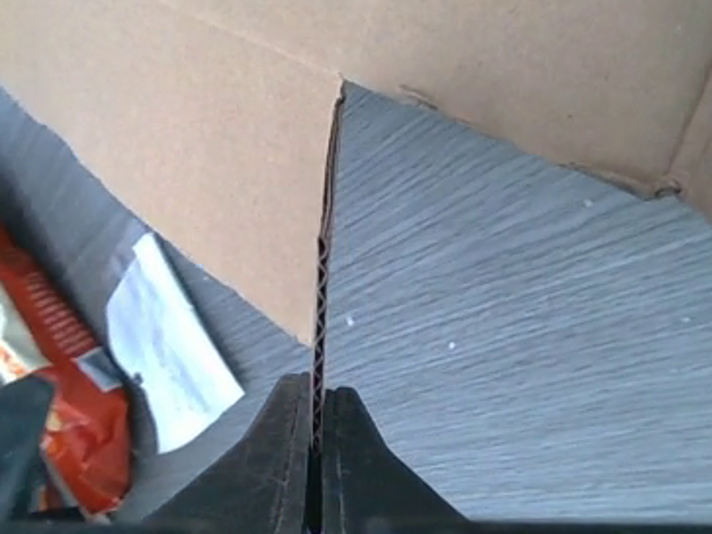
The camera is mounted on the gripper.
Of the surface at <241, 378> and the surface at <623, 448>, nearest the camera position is the surface at <623, 448>.
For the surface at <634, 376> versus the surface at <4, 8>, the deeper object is the surface at <4, 8>.
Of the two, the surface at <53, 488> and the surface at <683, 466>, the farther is the surface at <53, 488>.
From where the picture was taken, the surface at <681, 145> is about 12.9 centimetres away.
